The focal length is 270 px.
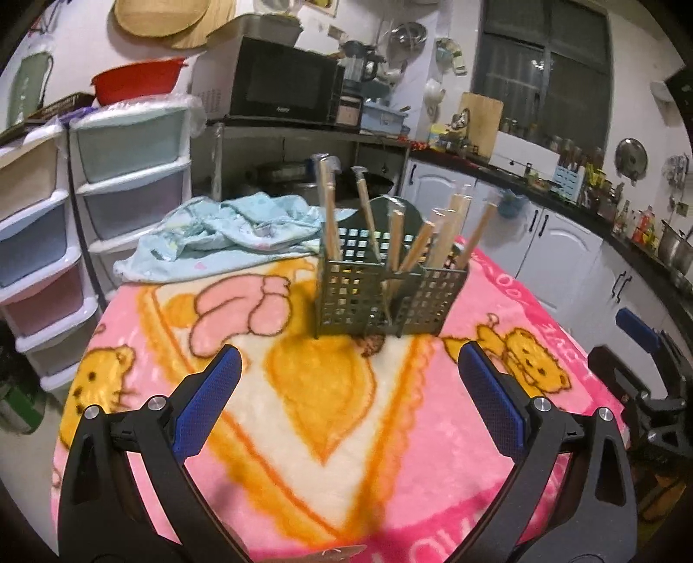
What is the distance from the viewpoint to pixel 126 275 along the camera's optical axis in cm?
31.6

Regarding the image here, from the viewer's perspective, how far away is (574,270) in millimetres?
1071

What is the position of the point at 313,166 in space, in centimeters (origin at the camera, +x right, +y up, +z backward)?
(-14.7, 49.8, -113.8)

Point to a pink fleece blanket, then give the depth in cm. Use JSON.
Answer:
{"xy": [302, 432], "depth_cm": 21.3}

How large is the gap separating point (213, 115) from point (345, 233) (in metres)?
0.647

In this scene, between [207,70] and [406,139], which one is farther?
[406,139]

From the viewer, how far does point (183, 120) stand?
0.525 meters

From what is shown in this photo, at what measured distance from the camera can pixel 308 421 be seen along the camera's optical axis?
0.224 meters

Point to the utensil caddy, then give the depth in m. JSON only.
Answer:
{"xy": [390, 295], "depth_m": 0.307}

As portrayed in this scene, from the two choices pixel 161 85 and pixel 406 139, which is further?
pixel 406 139

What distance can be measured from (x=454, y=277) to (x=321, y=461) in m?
0.247

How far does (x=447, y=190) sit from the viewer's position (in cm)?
140.0

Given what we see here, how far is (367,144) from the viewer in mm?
1554

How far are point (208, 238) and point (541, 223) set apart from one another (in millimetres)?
1474

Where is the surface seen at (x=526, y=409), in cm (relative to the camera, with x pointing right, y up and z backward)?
(5.9, -4.3, -6.4)

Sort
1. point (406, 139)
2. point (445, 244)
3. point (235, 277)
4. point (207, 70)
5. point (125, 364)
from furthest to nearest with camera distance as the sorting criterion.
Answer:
point (406, 139) > point (207, 70) > point (235, 277) > point (445, 244) > point (125, 364)

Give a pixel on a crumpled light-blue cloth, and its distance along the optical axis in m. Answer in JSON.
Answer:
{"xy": [225, 234], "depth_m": 0.438}

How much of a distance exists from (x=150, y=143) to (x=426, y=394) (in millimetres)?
757

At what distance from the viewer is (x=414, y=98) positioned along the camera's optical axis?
1.509 m

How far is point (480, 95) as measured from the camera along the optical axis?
56.38 inches
